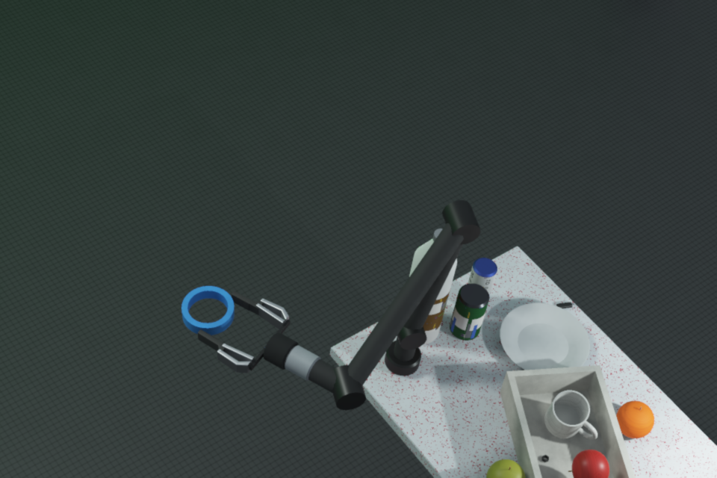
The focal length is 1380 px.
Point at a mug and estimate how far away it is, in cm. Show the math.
Pixel: (569, 416)
Edges: (570, 437), (572, 390)
Apparent size = sqrt((572 - 570)^2 + (437 - 390)^2) = 47 px
Physical size ≈ 9.3 cm
Depth = focal length * physical size / apparent size = 1380 * 9.3 / 47 = 273.1 cm
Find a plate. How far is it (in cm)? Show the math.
Pixel: (544, 337)
Edges: (500, 338), (586, 332)
Apparent size = sqrt((586 - 500)^2 + (338 - 332)^2) = 86 px
Physical size ≈ 19.1 cm
Depth = focal length * physical size / apparent size = 1380 * 19.1 / 86 = 306.5 cm
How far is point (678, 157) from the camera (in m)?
4.34
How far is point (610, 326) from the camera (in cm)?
387.6
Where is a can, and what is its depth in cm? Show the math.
Pixel: (469, 311)
Edges: (454, 307), (483, 315)
Apparent size = sqrt((483 - 454)^2 + (315 - 307)^2) = 30 px
Physical size ≈ 6.4 cm
Depth = focal length * physical size / apparent size = 1380 * 6.4 / 30 = 294.4 cm
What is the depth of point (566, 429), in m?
2.75
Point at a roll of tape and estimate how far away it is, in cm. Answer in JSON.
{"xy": [205, 294], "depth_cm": 262.4}
